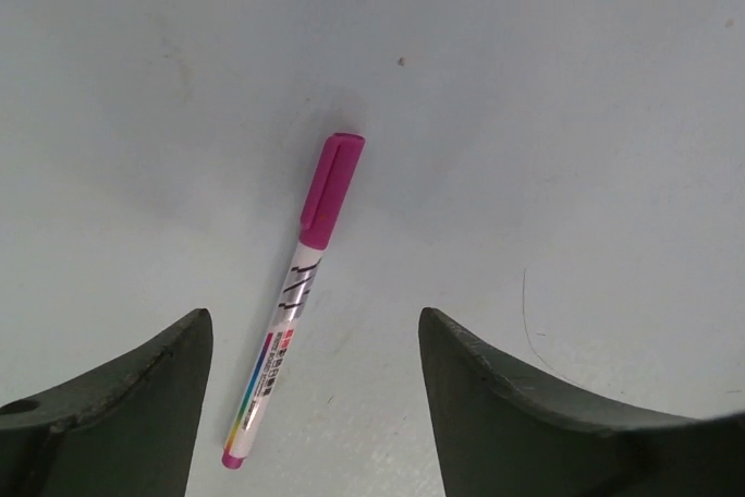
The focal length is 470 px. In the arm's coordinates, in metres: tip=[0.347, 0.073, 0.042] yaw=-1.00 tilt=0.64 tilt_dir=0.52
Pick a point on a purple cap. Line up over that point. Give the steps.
Purple cap: pixel (344, 144)
Going straight down, the gripper lands at: (314, 292)
Gap right in the picture ≈ 0.011 m
Gap up in the picture ≈ 0.054 m
Picture right, in the arm's axes = (cos(yaw), sin(yaw)) = (cos(-1.00), sin(-1.00)) = (0.540, -0.841)
Picture up, in the arm's axes = (-sin(yaw), cos(yaw)) = (0.841, 0.540)
Move = gap right × picture right + gap up × picture up = 0.011 × (0.540, -0.841) + 0.054 × (0.841, 0.540) = (0.051, 0.020) m
Target = tip + move = (0.347, 0.073) + (0.051, 0.020) = (0.398, 0.093) m
Distance to move = √(0.051² + 0.020²) = 0.055 m
Lined up before moving (within 0.02 m)? 0.055 ≥ 0.02, so no
